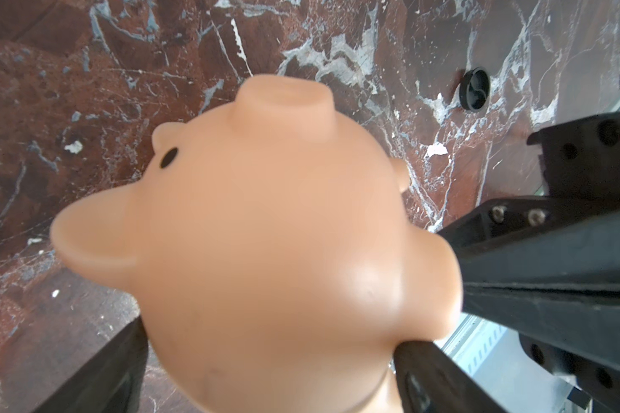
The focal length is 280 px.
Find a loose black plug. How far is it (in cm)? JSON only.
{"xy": [474, 90], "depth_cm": 24.9}
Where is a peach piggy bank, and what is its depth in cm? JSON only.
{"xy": [273, 256], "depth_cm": 6.6}
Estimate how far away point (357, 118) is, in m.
0.198
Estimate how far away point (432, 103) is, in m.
0.233
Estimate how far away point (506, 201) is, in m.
0.126
